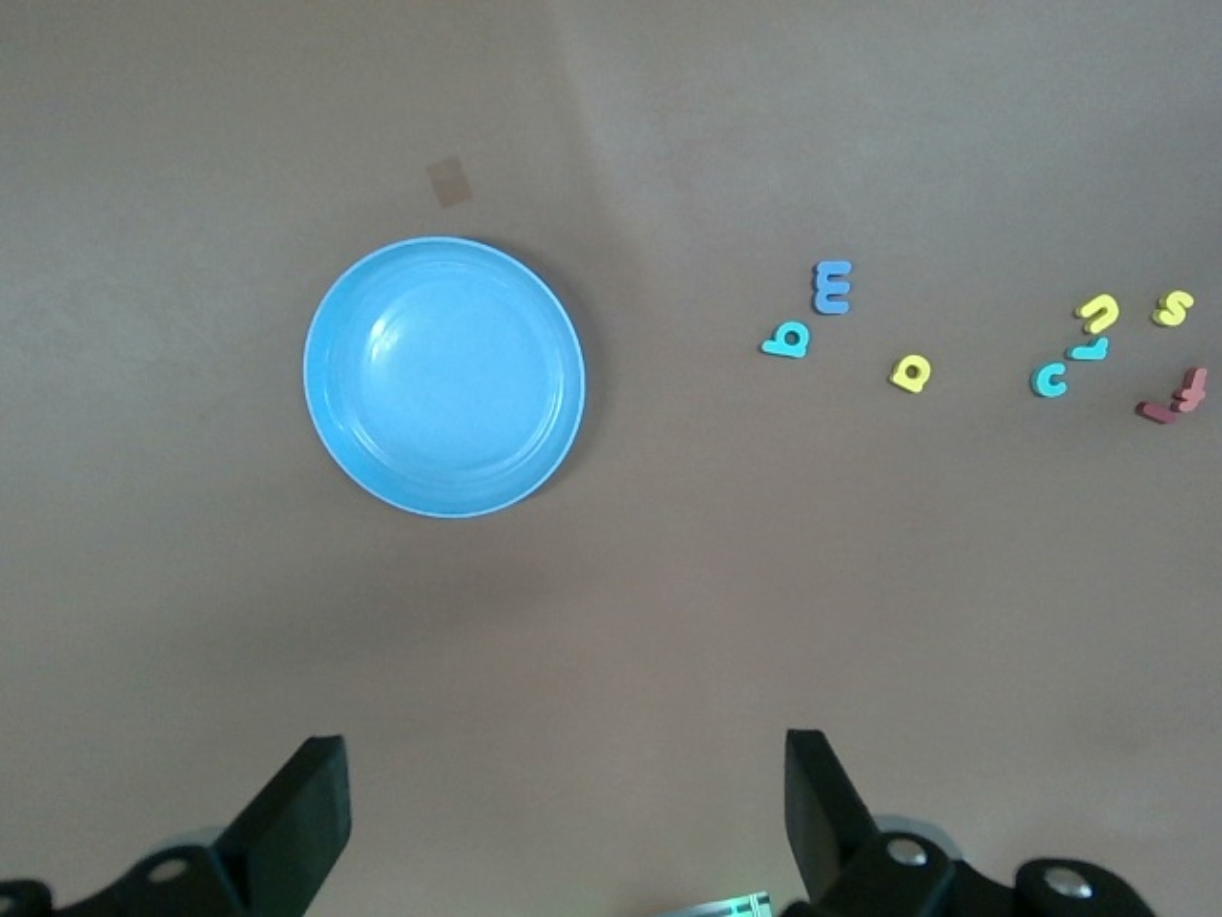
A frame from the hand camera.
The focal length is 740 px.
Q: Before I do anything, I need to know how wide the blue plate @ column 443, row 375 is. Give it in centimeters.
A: 19.7
